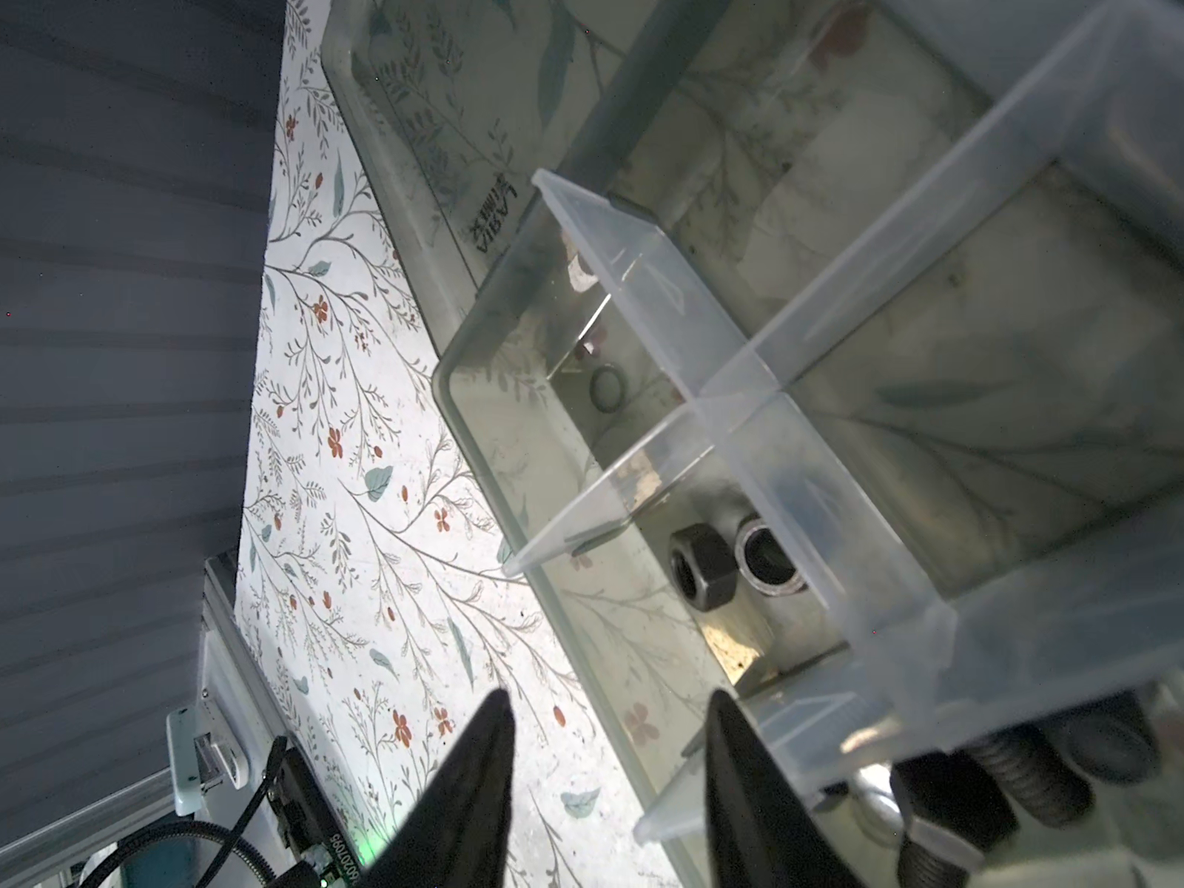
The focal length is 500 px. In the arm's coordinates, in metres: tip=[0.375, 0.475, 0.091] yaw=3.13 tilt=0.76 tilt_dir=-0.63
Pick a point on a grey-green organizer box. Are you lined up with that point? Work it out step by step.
Grey-green organizer box: at (462, 430)
Where the gripper would land if lowered vertically: (751, 595)
Error right in the image: about -0.075 m
Error up in the image: about 0.048 m
Image right, in the arm's axes = (cos(yaw), sin(yaw)) = (cos(3.13), sin(3.13)) = (-1.000, 0.012)
Image up, in the arm's axes = (-sin(yaw), cos(yaw)) = (-0.012, -1.000)
Move = error right * image right + error up * image up = -0.075 * (-1.000, 0.012) + 0.048 * (-0.012, -1.000) = (0.074, -0.049) m
Goal = tip + move = (0.375, 0.475) + (0.074, -0.049) = (0.449, 0.426) m
Length of the move = sqrt(0.074^2 + (-0.049)^2) = 0.089 m
Lined up (within 0.02 m)? 0.089 >= 0.02, so no
